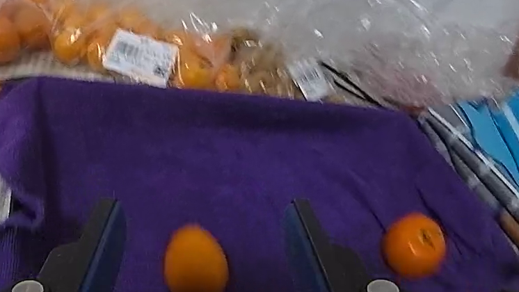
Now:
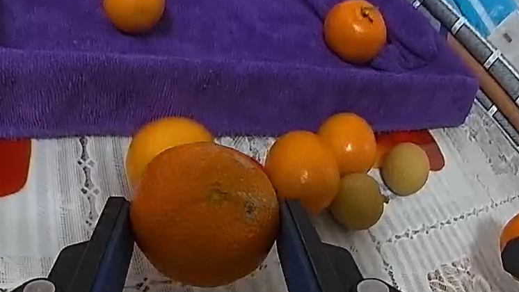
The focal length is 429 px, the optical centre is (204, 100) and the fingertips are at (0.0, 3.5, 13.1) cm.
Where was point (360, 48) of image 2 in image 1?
[419, 269]
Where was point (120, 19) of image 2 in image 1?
out of view
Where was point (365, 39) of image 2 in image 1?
[424, 262]
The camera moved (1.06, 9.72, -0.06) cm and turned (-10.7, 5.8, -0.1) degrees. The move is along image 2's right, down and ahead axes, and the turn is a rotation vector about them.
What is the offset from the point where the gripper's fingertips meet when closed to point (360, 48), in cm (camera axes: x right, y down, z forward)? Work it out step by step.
Same point in image 1: (419, 269)
Lens distortion: too large to triangulate
Depth ≈ 26.5 cm
Right of the camera ≈ 10.2 cm
Down from the camera ≈ -3.4 cm
Offset = (right, down, depth) - fingertips = (10.2, -3.4, 26.5) - (0.0, 3.5, 13.1) = (10.2, -6.9, 13.4) cm
Between the fingers? no
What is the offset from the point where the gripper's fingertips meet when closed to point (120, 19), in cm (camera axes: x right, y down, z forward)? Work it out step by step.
Same point in image 1: out of view, so can't triangulate
Depth ≈ 20.8 cm
Right of the camera ≈ -4.2 cm
Down from the camera ≈ -4.1 cm
Offset = (right, down, depth) - fingertips = (-4.2, -4.1, 20.8) - (0.0, 3.5, 13.1) = (-4.2, -7.6, 7.7) cm
Between the fingers? no
